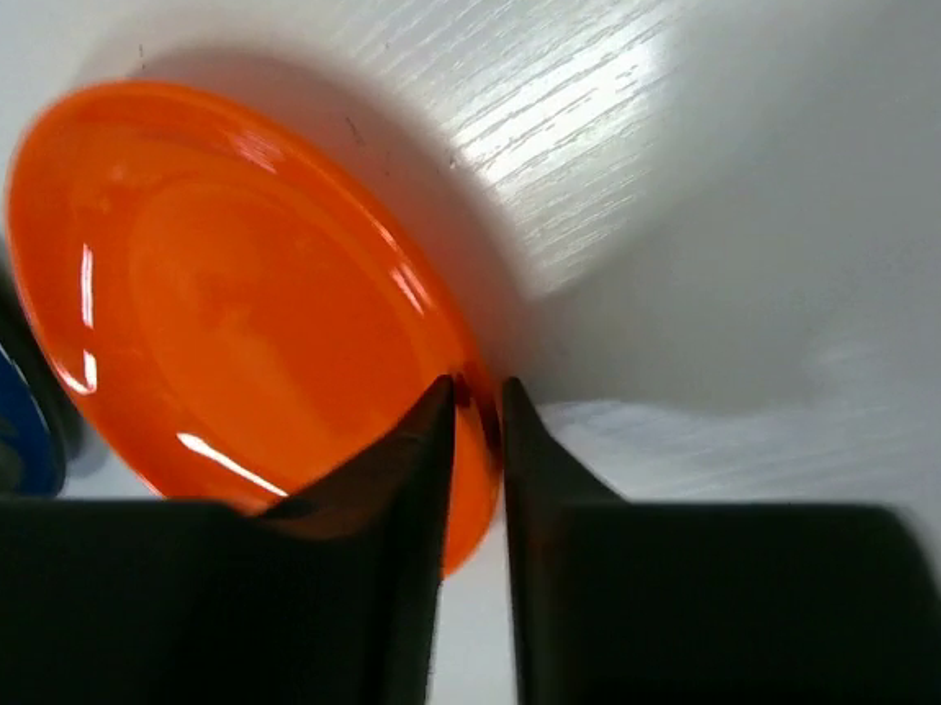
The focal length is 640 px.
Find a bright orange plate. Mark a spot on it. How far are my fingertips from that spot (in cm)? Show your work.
Where the fingertips would meet: pixel (478, 390), depth ≈ 14.9 cm
Bright orange plate: pixel (233, 311), depth ≈ 17.2 cm
Forward = object depth − fingertip depth = 17.2 − 14.9 = 2.3 cm
Right of the fingertips ≈ -6.7 cm
Down from the fingertips ≈ -1.8 cm
Distance = √(forward² + right² + down²) = √(2.3² + (-6.7)² + (-1.8)²) = 7.3 cm
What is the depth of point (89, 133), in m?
0.152
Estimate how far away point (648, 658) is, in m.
0.029
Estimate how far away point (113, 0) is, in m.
0.144
